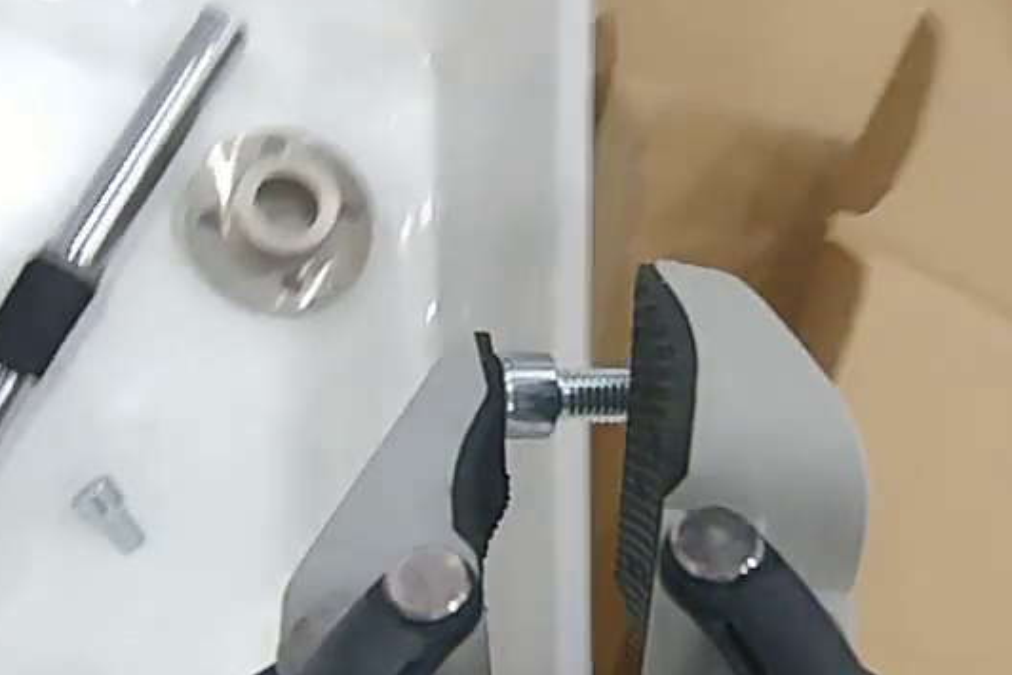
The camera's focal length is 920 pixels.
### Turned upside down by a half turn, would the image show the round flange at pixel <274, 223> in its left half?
No.

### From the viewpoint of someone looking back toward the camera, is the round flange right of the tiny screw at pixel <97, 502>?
No.

